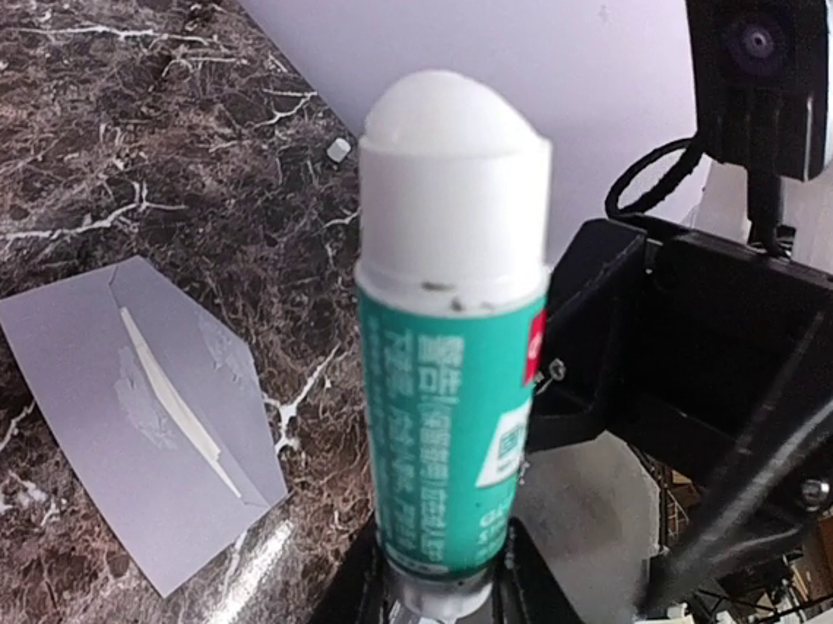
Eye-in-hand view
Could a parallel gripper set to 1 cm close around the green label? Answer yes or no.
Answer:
No.
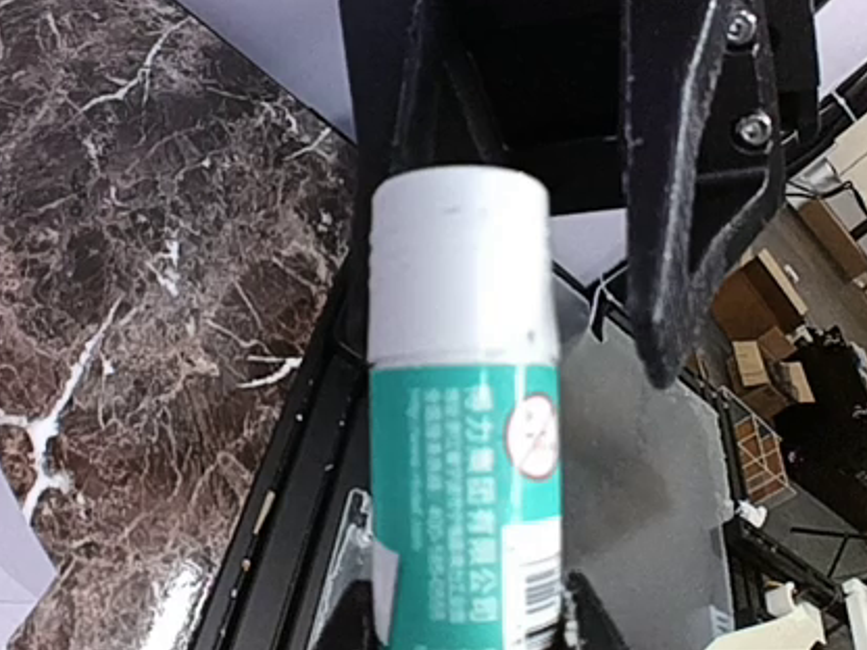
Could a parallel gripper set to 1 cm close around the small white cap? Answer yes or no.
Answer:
No.
